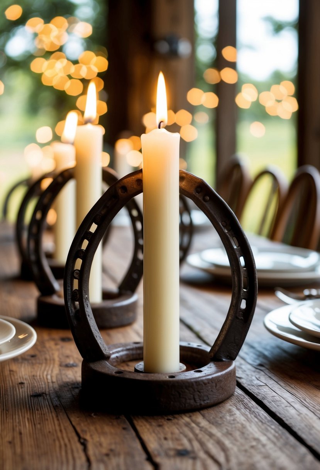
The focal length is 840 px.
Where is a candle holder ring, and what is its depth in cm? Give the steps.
Location: (196, 358)
Endpoints: (149, 412), (182, 170)
Span in the image = sqrt((182 - 149)^2 + (412 - 170)^2) = 244 px
Real span: about 16.9 cm
Distance from the camera = focal length * real span / span in the image = 840 * 16.9 / 244 = 58.2 cm
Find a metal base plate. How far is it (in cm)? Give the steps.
Location: (156, 387)
Endpoints: (82, 385), (234, 380)
Span in the image = sqrt((234 - 82)^2 + (385 - 380)^2) = 152 px
Real span: about 10.1 cm
Distance from the camera = focal length * real span / span in the image = 840 * 10.1 / 152 = 55.8 cm
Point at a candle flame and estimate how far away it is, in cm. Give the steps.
Location: (161, 102)
Endpoints: (161, 72), (162, 126)
Span in the image = sqrt((162 - 161)^2 + (126 - 72)^2) = 54 px
Real span: about 3.8 cm
Distance from the camera = focal length * real span / span in the image = 840 * 3.8 / 54 = 59.1 cm
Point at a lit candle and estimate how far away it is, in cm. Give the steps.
Location: (160, 246)
Endpoints: (160, 74), (162, 370)
Span in the image = sqrt((162 - 160)^2 + (370 - 74)^2) = 296 px
Real span: about 20.1 cm
Distance from the camera = focal length * real span / span in the image = 840 * 20.1 / 296 = 57.0 cm
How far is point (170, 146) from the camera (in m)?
0.561
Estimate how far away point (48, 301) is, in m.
0.781
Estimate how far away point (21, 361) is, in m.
0.673
